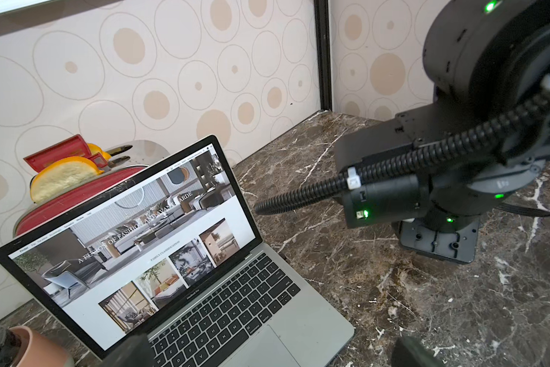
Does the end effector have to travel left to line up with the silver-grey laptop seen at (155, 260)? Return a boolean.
True
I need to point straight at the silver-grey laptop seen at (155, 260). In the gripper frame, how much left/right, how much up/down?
Left 17.1 cm, down 14.5 cm
